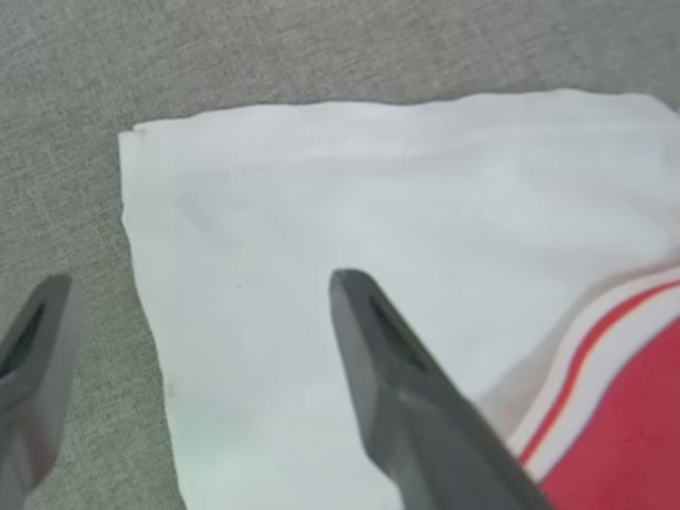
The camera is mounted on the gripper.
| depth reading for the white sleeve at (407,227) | 18 centimetres |
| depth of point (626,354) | 19 centimetres |
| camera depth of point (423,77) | 19 centimetres |
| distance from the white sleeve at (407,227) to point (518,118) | 5 centimetres |
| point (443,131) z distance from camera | 19 centimetres |
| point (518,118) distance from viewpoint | 20 centimetres |
